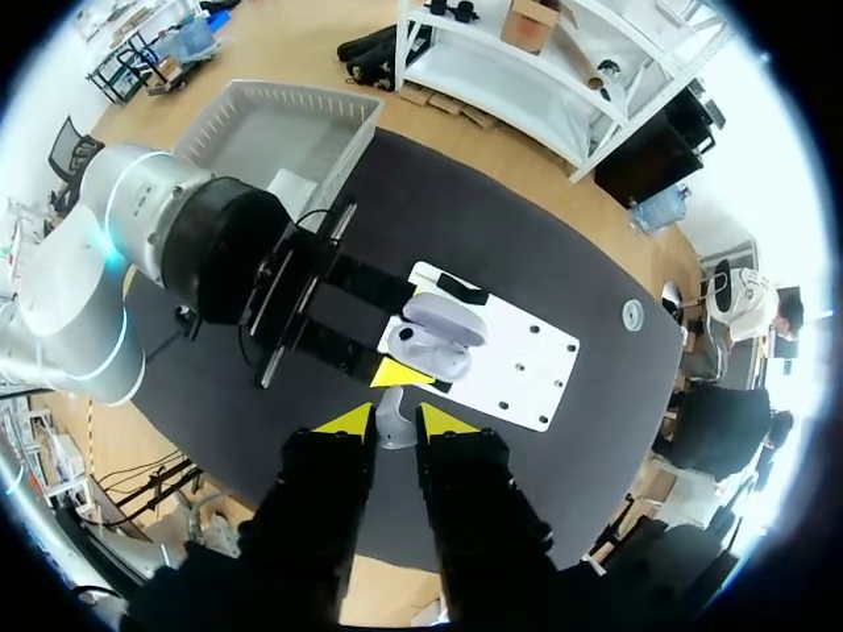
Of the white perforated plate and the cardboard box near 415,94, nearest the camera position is the white perforated plate.
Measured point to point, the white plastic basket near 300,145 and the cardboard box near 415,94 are 124.4 centimetres apart.
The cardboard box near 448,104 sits 121.7 centimetres from the camera.
